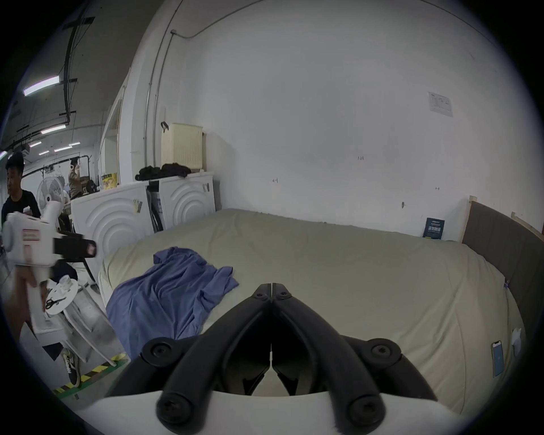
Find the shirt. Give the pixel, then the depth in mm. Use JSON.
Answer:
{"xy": [171, 281], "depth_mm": 466}

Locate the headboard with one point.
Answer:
(501, 241)

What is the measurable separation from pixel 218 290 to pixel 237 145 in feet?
4.24

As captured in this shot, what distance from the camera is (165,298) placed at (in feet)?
1.28

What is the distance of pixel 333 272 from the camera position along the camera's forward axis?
21.25 inches

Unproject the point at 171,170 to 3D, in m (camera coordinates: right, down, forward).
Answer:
(-0.797, -0.377, 1.077)

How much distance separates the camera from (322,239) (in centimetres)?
81.1

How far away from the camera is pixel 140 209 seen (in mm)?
839

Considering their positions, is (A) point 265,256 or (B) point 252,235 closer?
(A) point 265,256

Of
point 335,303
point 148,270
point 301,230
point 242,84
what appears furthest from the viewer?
point 242,84

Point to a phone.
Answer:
(497, 361)

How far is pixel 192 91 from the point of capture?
1.44m

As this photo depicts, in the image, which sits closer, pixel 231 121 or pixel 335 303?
pixel 335 303

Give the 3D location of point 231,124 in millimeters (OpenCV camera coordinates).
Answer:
(-392, -892, 1335)

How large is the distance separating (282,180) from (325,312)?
105.1 cm

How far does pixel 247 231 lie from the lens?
0.92 meters

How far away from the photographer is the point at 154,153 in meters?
1.53

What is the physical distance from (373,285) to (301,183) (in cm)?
90.3

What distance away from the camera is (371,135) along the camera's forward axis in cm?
86.1

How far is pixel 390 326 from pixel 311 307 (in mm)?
234
